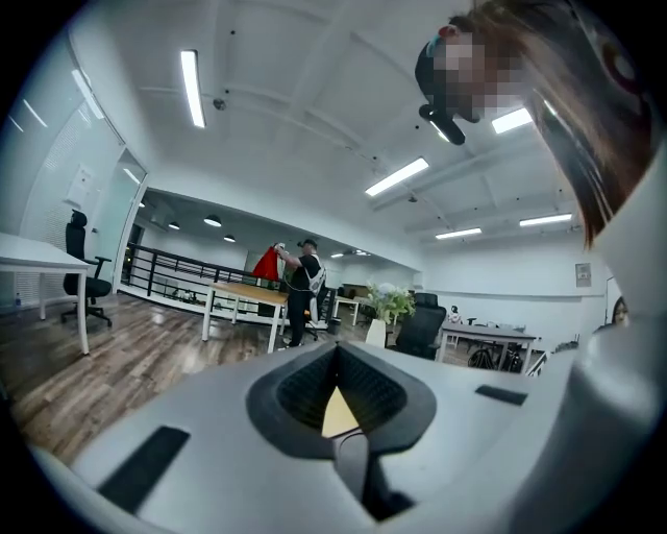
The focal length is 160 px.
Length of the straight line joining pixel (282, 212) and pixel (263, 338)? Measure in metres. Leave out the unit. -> 2.43
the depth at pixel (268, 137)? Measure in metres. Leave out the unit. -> 2.53
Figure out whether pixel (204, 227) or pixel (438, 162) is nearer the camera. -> pixel (438, 162)
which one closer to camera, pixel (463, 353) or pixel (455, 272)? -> pixel (463, 353)
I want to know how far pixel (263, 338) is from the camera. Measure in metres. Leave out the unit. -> 2.18
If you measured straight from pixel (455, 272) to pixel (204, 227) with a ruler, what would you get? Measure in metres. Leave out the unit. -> 9.13
